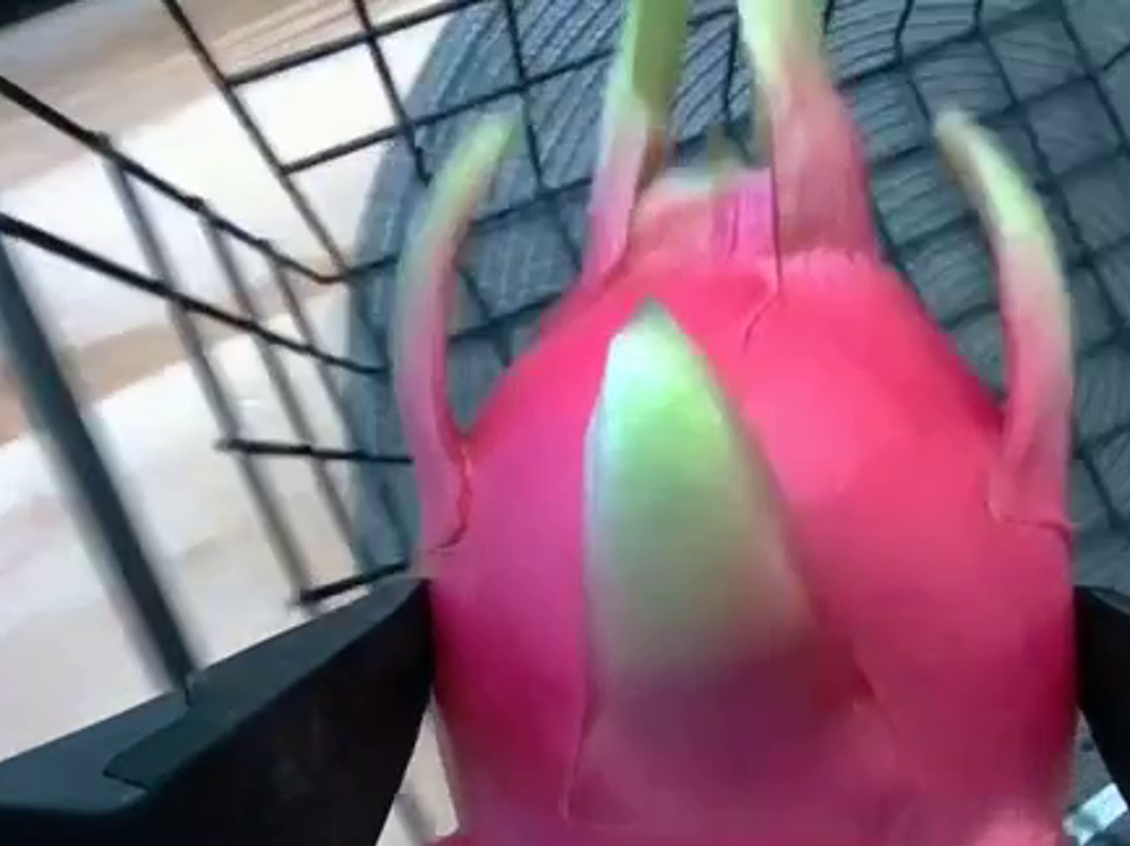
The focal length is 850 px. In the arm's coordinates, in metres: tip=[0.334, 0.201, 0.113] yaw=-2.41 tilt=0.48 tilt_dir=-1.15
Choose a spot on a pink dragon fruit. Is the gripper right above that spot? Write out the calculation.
Pink dragon fruit: pixel (739, 497)
Spot straight below the gripper: (770, 625)
Error right in the picture ≈ -0.011 m
Error up in the picture ≈ 0.013 m
Picture right, in the arm's axes = (cos(yaw), sin(yaw)) = (cos(-2.41), sin(-2.41)) = (-0.744, -0.668)
Picture up, in the arm's axes = (-sin(yaw), cos(yaw)) = (0.668, -0.744)
Move = error right × picture right + error up × picture up = -0.011 × (-0.744, -0.668) + 0.013 × (0.668, -0.744) = (0.017, -0.002) m
Target = tip + move = (0.334, 0.201) + (0.017, -0.002) = (0.351, 0.199) m
Distance to move = √(0.017² + (-0.002)²) = 0.017 m
Lined up (within 0.02 m)? 0.017 < 0.02, so yes
